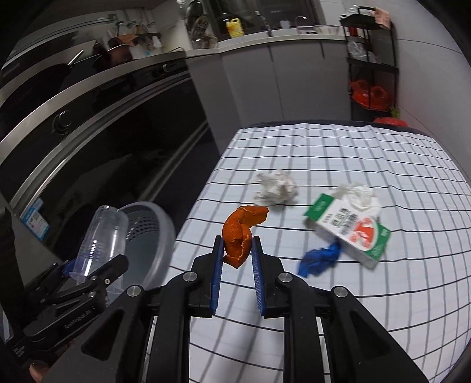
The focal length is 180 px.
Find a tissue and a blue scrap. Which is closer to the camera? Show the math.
Tissue: pixel (278, 185), depth ≈ 25.7 cm
Blue scrap: pixel (316, 261), depth ≈ 19.2 cm
Compare the depths: 19.2 < 25.7
Closer to the camera: blue scrap
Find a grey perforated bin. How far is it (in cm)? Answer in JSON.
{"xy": [151, 230], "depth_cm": 41.3}
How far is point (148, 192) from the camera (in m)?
0.557
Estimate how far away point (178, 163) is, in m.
0.708
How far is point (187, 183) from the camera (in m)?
0.771
